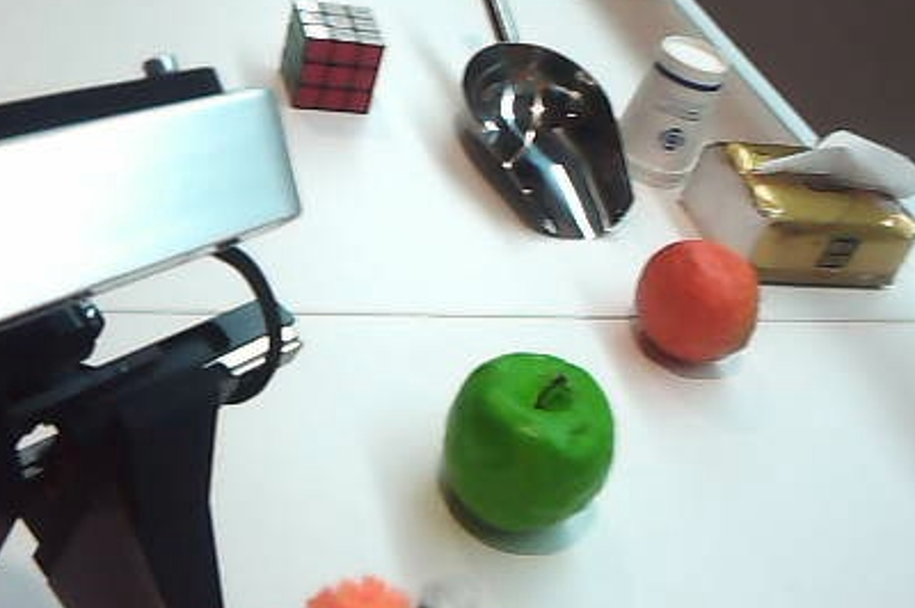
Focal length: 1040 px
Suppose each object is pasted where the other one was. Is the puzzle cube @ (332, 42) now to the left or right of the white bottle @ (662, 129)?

right

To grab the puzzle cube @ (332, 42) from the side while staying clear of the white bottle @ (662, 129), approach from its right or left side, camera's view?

left

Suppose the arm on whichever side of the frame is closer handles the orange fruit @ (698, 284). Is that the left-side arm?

no

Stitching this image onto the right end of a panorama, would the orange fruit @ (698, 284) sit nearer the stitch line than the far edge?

no

